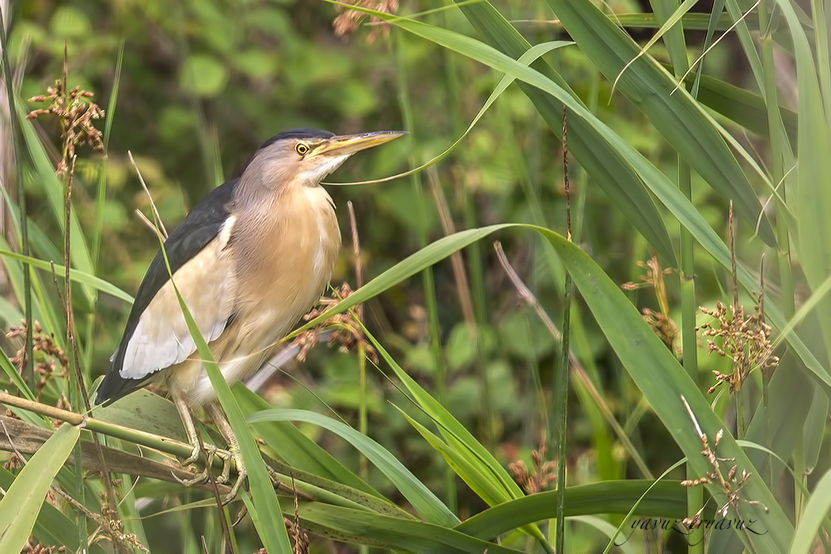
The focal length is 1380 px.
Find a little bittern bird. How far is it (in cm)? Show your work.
Position in the image: (236, 278)
Opposite edges: (114, 400), (331, 134)
Apparent size = sqrt((331 - 114)^2 + (400 - 134)^2) = 343 px
Real size: about 21.0 cm
Depth = focal length * real size / apparent size = 1380 * 21.0 / 343 = 84.5 cm
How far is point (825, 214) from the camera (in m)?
0.586
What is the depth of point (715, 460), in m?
0.591
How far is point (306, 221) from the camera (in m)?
0.857
